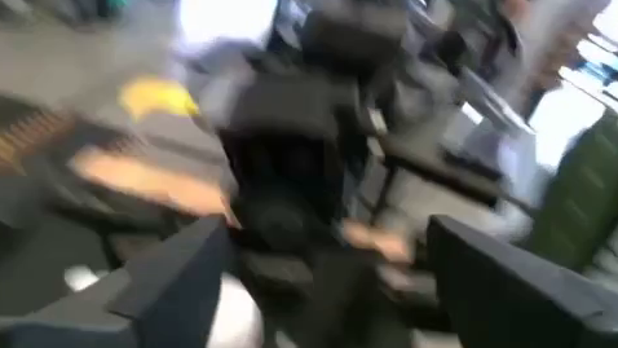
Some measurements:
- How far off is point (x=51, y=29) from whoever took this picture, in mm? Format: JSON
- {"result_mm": 3636}
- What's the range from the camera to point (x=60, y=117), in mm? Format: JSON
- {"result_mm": 2426}
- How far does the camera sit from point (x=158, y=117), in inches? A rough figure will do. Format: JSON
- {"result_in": 109}
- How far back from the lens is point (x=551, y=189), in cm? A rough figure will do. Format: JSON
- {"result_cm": 43}
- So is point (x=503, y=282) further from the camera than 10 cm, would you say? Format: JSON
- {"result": false}
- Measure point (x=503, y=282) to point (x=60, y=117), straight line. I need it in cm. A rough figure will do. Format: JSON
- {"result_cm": 283}
